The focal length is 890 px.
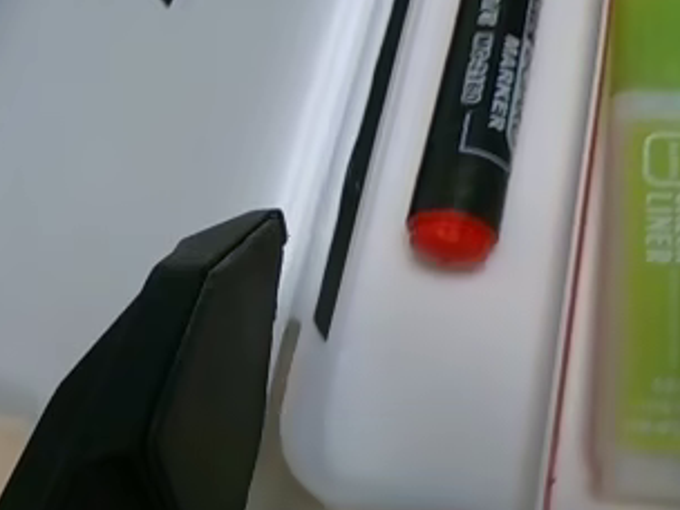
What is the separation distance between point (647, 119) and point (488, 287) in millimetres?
44

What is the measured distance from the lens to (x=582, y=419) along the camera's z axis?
0.151 metres

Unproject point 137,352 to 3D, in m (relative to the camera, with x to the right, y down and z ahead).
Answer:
(-0.020, 0.010, 0.093)

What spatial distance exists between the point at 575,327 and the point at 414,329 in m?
0.029

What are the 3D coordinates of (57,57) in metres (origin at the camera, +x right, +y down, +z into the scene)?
(-0.042, -0.030, 0.140)

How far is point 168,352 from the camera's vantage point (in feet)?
0.304

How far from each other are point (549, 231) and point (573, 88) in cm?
3.4

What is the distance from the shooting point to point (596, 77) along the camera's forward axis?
17.0 cm

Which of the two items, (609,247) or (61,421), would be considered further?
(609,247)

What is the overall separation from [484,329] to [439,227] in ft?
0.068

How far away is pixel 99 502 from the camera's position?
0.269 feet

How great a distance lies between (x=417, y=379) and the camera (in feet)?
0.527

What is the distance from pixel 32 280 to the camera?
137mm

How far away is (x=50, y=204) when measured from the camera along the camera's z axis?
0.457 feet

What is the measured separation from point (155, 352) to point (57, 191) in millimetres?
57

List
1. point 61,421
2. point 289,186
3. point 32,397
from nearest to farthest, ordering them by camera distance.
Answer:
point 61,421, point 32,397, point 289,186

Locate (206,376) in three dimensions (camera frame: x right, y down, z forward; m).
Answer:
(-0.014, 0.013, 0.097)

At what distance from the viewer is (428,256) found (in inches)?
6.69

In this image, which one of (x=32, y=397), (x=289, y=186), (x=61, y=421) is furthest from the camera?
(x=289, y=186)

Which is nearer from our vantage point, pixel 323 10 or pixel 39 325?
pixel 39 325

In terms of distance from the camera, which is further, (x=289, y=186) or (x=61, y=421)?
(x=289, y=186)

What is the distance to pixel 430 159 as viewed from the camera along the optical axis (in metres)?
0.170
